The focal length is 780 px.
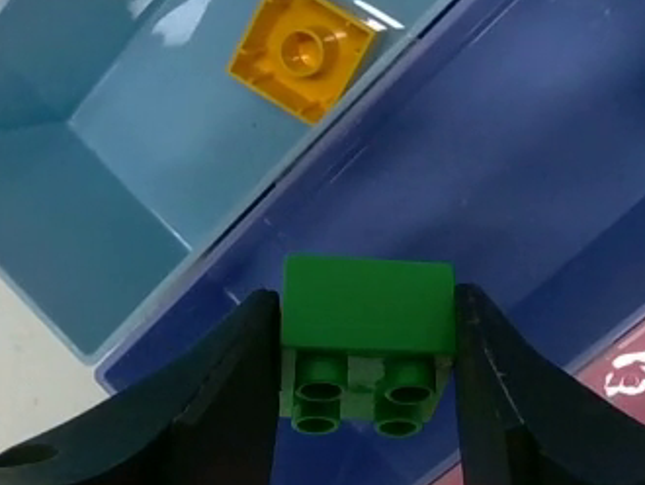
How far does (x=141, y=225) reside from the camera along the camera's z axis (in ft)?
0.821

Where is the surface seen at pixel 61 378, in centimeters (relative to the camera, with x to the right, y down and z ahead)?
(-9.5, 4.9, 29.5)

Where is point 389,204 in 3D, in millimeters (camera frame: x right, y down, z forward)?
(21, -12, 235)

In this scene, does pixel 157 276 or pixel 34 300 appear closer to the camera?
pixel 34 300

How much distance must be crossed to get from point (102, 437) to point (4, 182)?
154 millimetres

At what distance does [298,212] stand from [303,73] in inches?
1.94

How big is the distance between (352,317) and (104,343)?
9.0cm

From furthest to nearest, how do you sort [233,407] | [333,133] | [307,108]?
1. [307,108]
2. [333,133]
3. [233,407]

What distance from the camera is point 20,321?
293 millimetres

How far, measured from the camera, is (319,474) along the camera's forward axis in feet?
0.738

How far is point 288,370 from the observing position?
0.461 ft

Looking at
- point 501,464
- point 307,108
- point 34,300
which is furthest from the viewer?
point 307,108

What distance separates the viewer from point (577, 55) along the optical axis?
0.207m

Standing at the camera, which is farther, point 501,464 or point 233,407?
point 233,407

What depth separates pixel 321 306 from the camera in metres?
0.138

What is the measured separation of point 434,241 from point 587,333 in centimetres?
7.3

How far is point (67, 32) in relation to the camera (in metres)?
0.210

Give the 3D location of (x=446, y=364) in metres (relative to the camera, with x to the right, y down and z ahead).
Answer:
(0.023, 0.022, 0.139)

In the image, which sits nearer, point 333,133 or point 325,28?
point 333,133

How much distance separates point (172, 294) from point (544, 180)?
10.9 cm

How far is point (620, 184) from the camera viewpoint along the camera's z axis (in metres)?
0.213

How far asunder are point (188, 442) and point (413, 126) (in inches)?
6.23

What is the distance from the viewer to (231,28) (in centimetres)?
23.5
